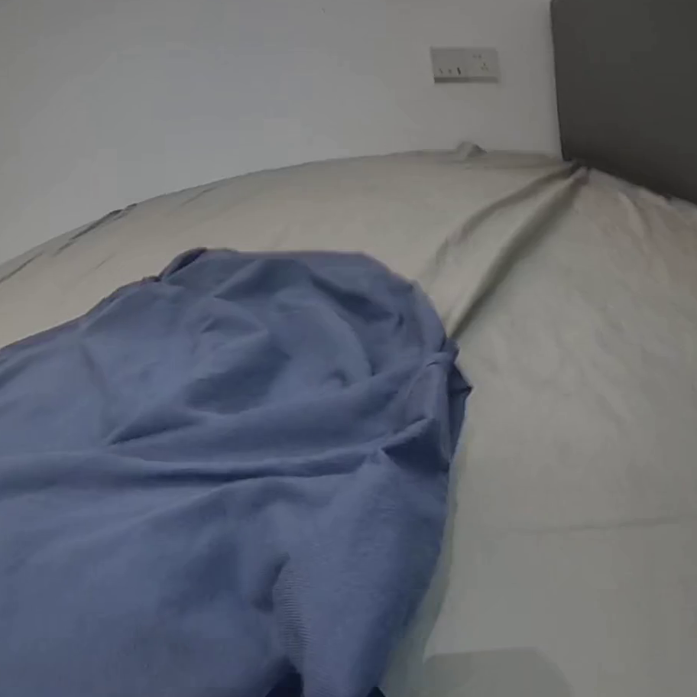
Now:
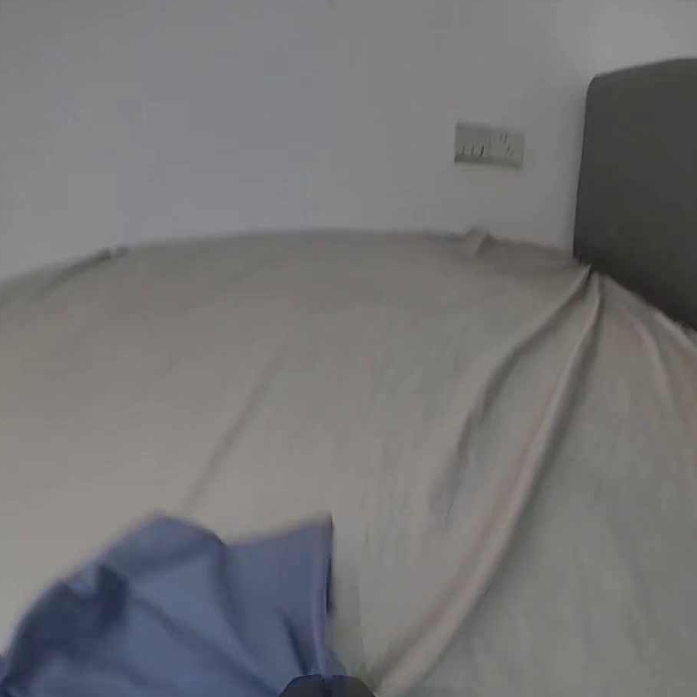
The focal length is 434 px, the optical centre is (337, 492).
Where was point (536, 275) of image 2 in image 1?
[521, 167]
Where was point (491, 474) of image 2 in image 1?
[466, 267]
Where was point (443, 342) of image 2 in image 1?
[427, 208]
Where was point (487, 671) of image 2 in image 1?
[468, 367]
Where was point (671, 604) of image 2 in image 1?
[643, 335]
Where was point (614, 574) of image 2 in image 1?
[583, 316]
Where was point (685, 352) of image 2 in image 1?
[664, 211]
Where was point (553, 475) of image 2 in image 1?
[523, 266]
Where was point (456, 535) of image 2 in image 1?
[436, 298]
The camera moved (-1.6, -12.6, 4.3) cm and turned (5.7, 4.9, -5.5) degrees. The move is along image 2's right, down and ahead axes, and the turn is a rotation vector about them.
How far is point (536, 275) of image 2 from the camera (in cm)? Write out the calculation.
In image 1: (521, 167)
Lens distortion: too large to triangulate
Estimated depth ≈ 69.8 cm
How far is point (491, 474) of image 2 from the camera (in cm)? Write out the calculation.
In image 1: (466, 267)
Lens distortion: too large to triangulate
Estimated depth ≈ 29.0 cm
